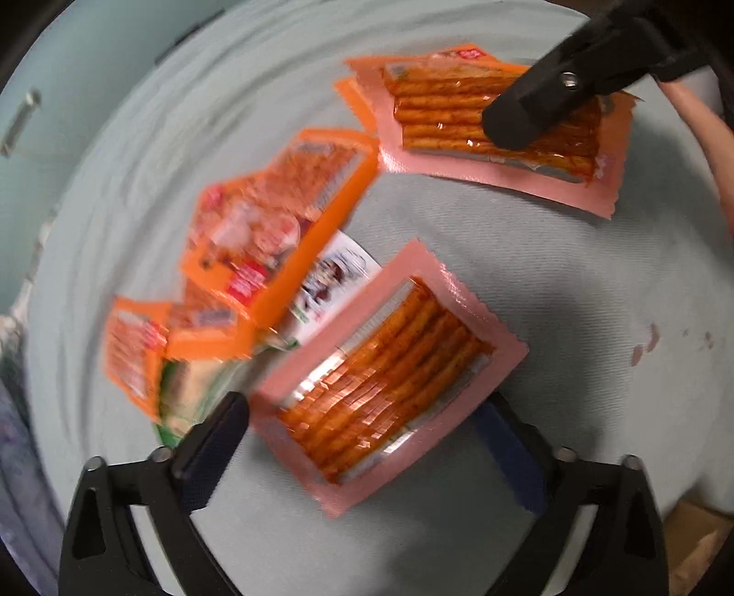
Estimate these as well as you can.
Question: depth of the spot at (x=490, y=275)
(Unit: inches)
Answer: Roughly 4.6 in

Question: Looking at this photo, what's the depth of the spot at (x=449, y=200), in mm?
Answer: Roughly 129 mm

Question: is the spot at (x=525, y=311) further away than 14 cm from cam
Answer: No

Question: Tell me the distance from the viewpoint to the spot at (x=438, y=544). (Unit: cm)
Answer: Roughly 9.7 cm

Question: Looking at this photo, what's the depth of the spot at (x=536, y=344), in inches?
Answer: Roughly 4.2 in

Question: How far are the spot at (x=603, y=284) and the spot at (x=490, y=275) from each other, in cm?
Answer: Roughly 6.4 cm

